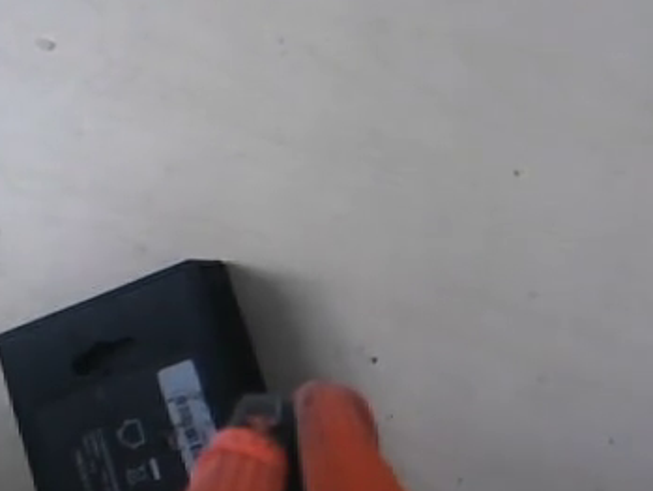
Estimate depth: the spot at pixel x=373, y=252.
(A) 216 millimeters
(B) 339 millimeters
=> (A) 216 millimeters
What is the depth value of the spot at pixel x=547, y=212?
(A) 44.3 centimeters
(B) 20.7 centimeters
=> (B) 20.7 centimeters
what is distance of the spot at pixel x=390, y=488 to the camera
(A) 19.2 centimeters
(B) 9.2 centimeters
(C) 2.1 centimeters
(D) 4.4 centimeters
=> (B) 9.2 centimeters
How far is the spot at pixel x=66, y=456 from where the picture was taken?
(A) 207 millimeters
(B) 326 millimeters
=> (A) 207 millimeters
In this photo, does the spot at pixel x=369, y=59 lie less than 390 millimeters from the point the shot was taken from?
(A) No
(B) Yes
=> (B) Yes
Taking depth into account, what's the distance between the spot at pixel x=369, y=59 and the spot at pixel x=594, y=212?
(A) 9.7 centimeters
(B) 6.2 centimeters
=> (B) 6.2 centimeters
